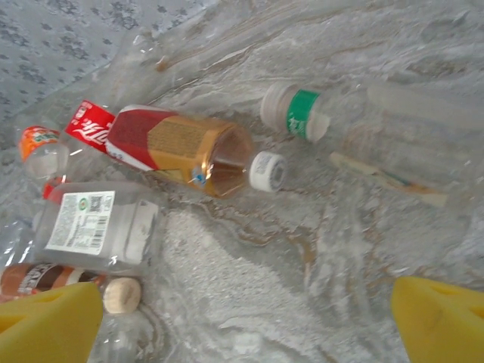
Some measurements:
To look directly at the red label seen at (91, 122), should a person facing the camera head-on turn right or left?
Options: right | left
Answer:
right
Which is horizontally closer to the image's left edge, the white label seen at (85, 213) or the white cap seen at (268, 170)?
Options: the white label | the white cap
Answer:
the white label
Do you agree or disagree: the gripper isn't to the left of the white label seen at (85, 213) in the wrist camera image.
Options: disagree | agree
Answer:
agree
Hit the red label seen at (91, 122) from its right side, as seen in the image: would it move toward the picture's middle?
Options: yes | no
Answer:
no
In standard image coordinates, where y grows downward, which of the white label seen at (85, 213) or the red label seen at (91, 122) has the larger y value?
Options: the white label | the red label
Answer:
the white label
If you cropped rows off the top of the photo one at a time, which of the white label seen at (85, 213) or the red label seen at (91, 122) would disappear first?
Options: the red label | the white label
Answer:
the red label
